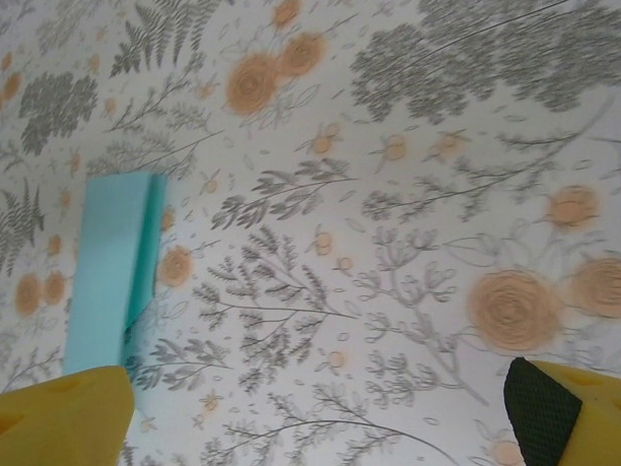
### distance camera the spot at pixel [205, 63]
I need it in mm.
306 mm or so.

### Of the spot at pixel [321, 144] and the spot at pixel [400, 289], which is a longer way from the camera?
Probably the spot at pixel [321, 144].

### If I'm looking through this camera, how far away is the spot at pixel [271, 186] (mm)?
It's 263 mm away.

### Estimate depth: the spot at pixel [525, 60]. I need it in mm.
That's 201 mm.

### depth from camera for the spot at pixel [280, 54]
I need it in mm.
274 mm, roughly.

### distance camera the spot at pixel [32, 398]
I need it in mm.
About 74 mm.

